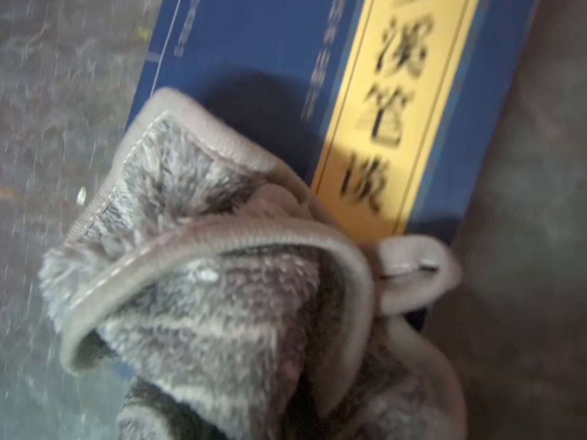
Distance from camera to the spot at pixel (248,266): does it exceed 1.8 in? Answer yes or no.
Yes

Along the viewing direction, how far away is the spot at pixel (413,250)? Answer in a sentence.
The distance from the camera to the spot at pixel (413,250) comes out to 3.3 in.

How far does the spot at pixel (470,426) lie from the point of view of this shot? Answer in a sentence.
The distance from the camera to the spot at pixel (470,426) comes out to 3.7 in.

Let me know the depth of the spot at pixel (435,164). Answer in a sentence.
The photo places the spot at pixel (435,164) at a depth of 3.3 in.

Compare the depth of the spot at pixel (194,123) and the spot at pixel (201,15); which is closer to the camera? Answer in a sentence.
In the depth comparison of the spot at pixel (194,123) and the spot at pixel (201,15), the closer one is the spot at pixel (194,123).

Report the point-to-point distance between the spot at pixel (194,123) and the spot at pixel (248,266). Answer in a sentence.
A straight line from the spot at pixel (194,123) to the spot at pixel (248,266) would be 1.7 in long.

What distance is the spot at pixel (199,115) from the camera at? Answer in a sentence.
The spot at pixel (199,115) has a depth from the camera of 3.4 in.

